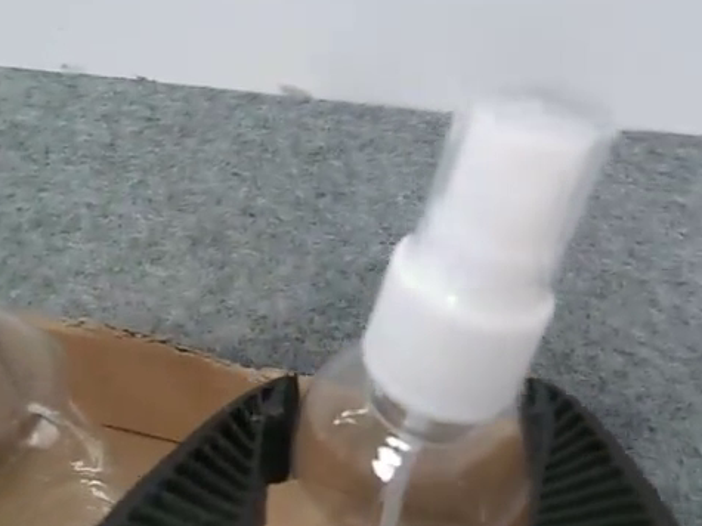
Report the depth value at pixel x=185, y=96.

302 mm

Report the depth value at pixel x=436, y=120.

296 mm

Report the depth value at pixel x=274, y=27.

299 mm

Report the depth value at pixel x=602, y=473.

95 mm

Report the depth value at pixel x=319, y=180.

272 mm

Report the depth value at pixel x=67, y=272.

240 mm

